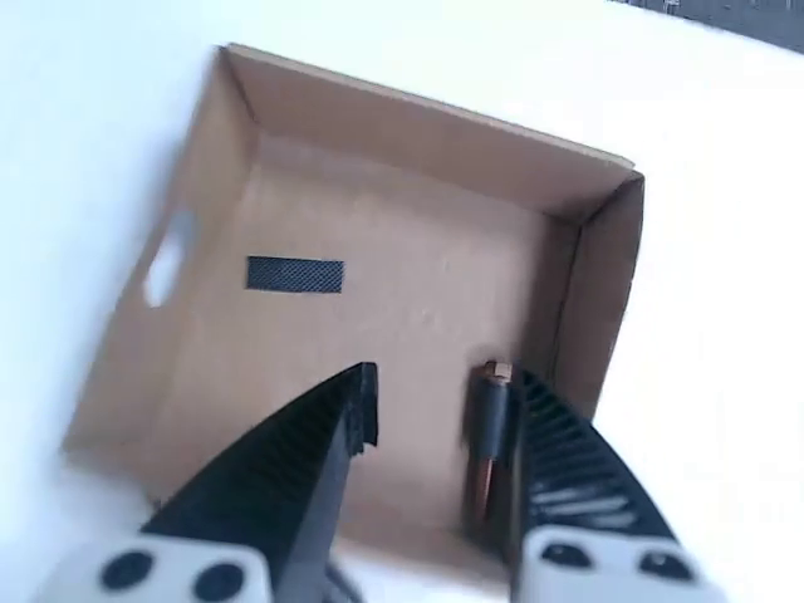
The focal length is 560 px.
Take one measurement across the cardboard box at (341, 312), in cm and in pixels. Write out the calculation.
True size ≈ 20.2 cm
Edge pixels: (143, 253), (599, 390)
Apparent size = sqrt((599 - 143)^2 + (390 - 253)^2) = 476 px
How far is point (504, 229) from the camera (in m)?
0.293
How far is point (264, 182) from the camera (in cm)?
29.6
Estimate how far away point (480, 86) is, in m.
0.305
